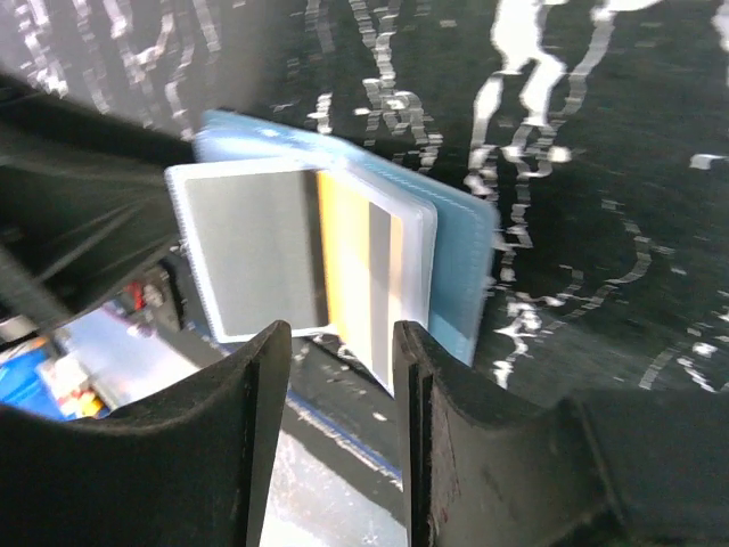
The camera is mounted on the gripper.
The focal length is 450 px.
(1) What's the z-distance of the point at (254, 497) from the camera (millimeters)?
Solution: I'd estimate 101 mm.
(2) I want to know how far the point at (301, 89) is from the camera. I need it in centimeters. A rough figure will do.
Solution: Its depth is about 18 cm.
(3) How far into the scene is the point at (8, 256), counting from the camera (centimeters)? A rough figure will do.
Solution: It's 14 cm away.
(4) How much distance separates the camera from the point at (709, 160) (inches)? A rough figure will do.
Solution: Roughly 4 in from the viewpoint.
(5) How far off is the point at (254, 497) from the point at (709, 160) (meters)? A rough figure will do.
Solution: They're about 0.14 m apart.
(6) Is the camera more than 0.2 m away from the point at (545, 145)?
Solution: no
